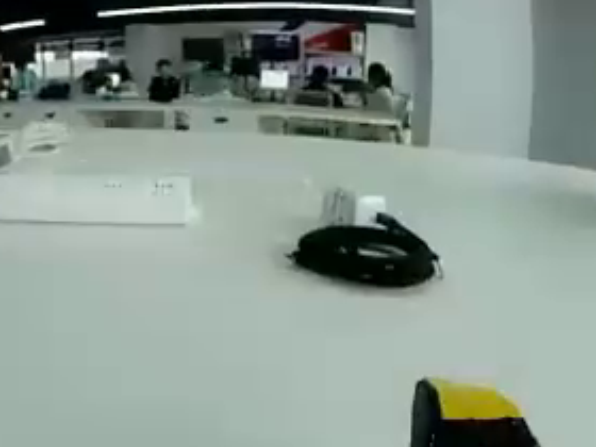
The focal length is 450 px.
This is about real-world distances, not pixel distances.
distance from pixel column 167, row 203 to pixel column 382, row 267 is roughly 19 cm
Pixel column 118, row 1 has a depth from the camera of 449 cm.
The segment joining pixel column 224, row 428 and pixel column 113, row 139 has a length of 90 cm.
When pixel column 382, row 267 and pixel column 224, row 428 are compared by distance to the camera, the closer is pixel column 224, row 428.
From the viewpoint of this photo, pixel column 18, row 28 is 408 cm away.
